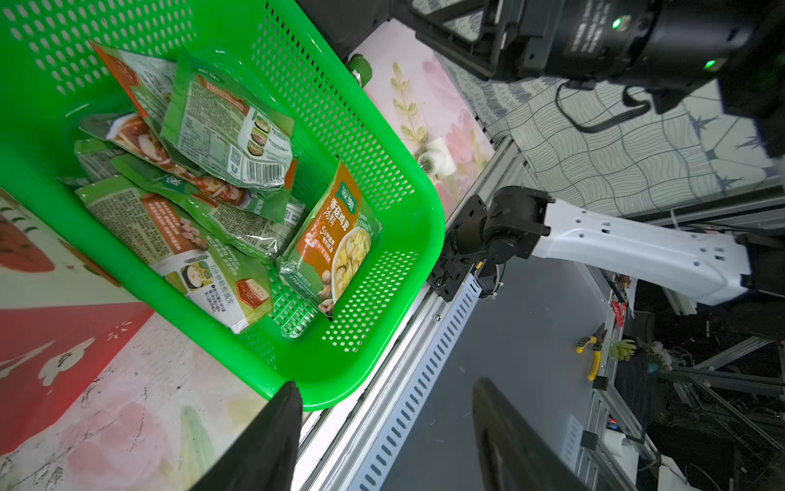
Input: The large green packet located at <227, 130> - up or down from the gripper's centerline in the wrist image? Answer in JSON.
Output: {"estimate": "up"}
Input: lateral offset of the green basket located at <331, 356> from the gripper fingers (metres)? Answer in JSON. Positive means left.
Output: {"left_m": 0.06}
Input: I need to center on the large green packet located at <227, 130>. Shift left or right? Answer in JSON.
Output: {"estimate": "left"}
